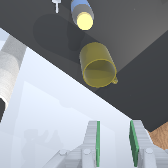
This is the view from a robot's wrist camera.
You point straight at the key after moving 12 centimetres left and 10 centimetres up.
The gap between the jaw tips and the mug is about 40 centimetres.
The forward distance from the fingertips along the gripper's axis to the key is 33 centimetres.
